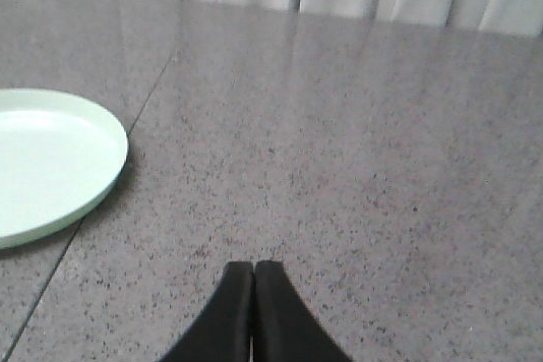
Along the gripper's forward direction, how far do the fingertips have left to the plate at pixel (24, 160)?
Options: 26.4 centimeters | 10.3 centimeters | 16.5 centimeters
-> 26.4 centimeters
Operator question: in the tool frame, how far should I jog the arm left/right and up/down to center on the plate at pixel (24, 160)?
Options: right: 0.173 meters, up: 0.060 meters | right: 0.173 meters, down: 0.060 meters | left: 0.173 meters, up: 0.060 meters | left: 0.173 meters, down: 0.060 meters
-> left: 0.173 meters, down: 0.060 meters
